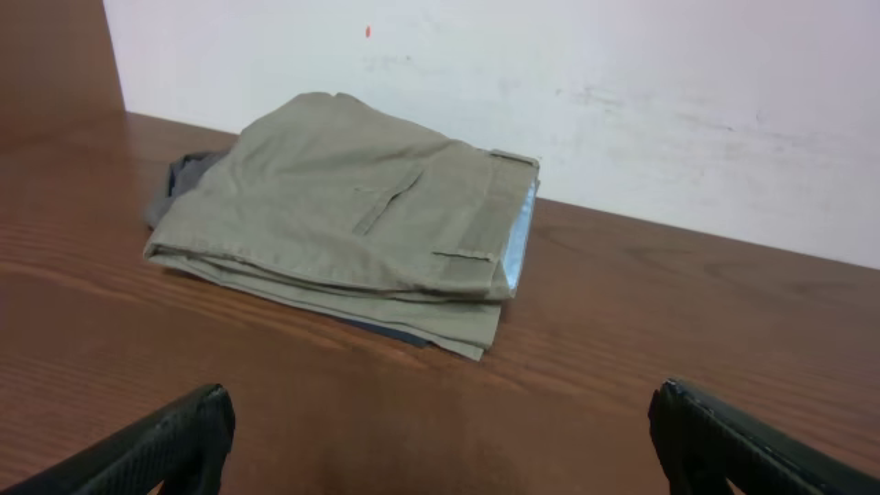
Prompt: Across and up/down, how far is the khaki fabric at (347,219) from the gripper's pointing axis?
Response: 7.7 cm left / 6.7 cm down

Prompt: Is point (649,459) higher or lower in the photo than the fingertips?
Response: lower

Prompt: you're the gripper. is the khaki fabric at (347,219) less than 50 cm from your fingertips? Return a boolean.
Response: true

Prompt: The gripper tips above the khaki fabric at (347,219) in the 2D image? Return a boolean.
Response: false

